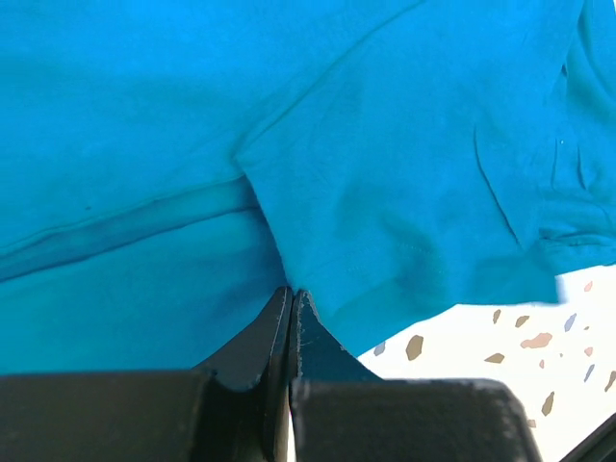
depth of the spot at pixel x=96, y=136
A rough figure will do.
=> The depth is 13 cm.
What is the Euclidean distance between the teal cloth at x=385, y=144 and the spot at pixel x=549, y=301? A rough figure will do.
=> Just about 16 cm.
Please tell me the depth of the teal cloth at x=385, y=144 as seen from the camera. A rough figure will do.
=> It's roughly 18 cm from the lens.
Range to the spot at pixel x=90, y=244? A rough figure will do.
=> That's 14 cm.
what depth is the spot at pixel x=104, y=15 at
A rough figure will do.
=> Maybe 13 cm.
